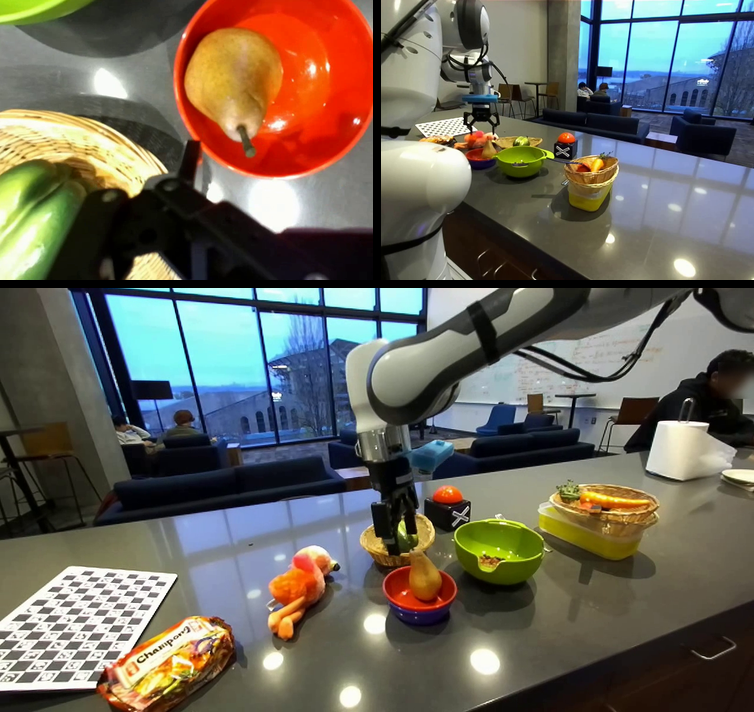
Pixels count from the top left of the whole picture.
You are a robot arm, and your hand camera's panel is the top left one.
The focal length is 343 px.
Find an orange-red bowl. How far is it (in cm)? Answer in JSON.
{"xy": [335, 57], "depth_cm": 26.8}
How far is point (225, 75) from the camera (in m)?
0.193
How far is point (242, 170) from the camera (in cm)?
24.7
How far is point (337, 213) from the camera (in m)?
0.311
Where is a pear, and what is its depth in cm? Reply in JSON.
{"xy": [235, 75], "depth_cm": 19.2}
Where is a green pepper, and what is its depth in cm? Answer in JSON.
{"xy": [22, 220], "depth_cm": 21.9}
